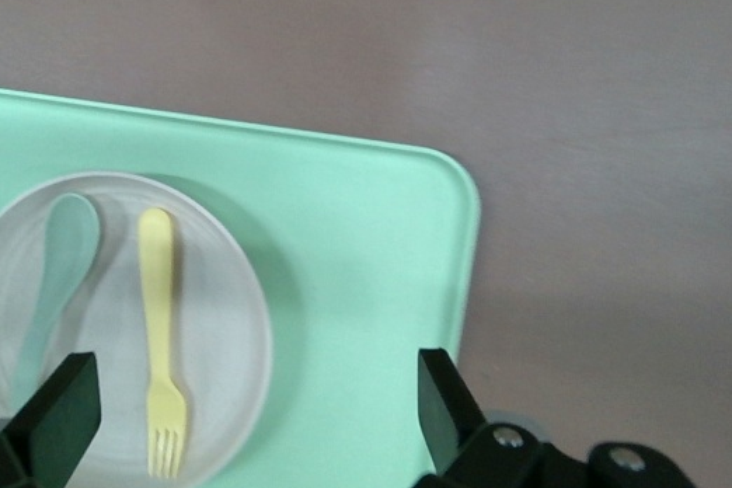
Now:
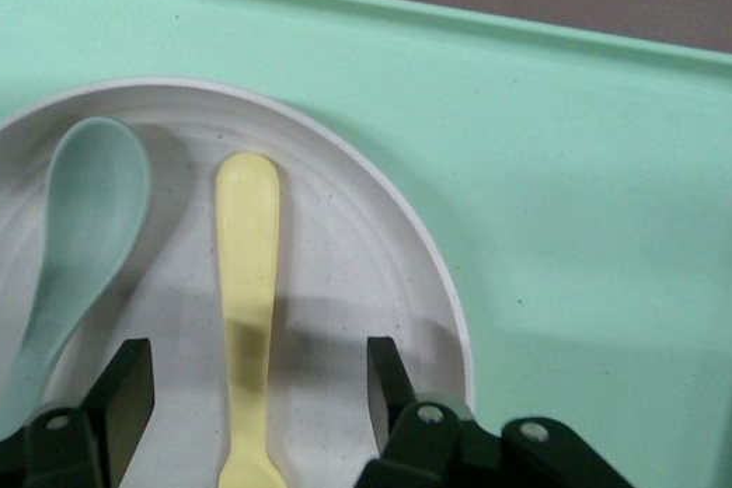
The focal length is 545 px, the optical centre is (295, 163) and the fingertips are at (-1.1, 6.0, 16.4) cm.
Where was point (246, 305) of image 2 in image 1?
[155, 293]
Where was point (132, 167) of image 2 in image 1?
[89, 220]
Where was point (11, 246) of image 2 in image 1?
[26, 264]
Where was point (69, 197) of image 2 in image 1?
[56, 237]
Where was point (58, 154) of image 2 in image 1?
[49, 214]
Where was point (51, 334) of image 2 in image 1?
[48, 313]
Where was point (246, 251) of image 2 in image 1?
[154, 263]
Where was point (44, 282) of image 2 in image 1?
[43, 285]
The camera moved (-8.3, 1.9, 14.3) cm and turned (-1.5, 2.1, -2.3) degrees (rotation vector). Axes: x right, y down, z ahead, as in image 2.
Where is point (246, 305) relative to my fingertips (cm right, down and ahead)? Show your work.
In image 1: (155, 293)
Lens distortion: small
Without the rotation = (155, 293) rotated by (1.5, -2.1, 2.3) degrees = (130, 273)
Disparity in x = 130 - 246 = -116 px
Pixels from centre = 130 - 295 = -165 px
Depth = (focal length * move right - pixels from centre * move ahead) / disparity = (545 * (-8.3) - (-165) * 14.3) / (-116) = (-4523.5 - (-2359.5)) / (-116) = -2164 / (-116) = 18.7 cm
Right of the camera = (x - centre x) * depth / focal length = (246 - 295) * 18.7 / 545 = -1.7 cm
Down from the camera = (y - centre y) * depth / focal length = (305 - 163) * 18.7 / 545 = 4.9 cm
Offset = (right, down, depth) - fingertips = (-1.7, 4.9, 18.7) - (-1.1, 6.0, 16.4) = (-0.6, -1.1, 2.3) cm
Between the fingers? no
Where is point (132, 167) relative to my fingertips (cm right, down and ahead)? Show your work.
In image 1: (89, 220)
Lens distortion: small
Without the rotation = (89, 220) rotated by (1.5, -2.1, 2.3) degrees = (64, 198)
Disparity in x = 64 - 132 = -68 px
Pixels from centre = 64 - 295 = -231 px
Depth = (focal length * move right - pixels from centre * move ahead) / disparity = (545 * (-8.3) - (-231) * 14.3) / (-68) = (-4523.5 - (-3303.3)) / (-68) = -1220.2 / (-68) = 17.9 cm
Right of the camera = (x - centre x) * depth / focal length = (132 - 295) * 17.9 / 545 = -5.4 cm
Down from the camera = (y - centre y) * depth / focal length = (167 - 163) * 17.9 / 545 = 0.1 cm
Offset = (right, down, depth) - fingertips = (-5.4, 0.1, 17.9) - (-1.1, 6.0, 16.4) = (-4.3, -5.9, 1.5) cm
Between the fingers? no
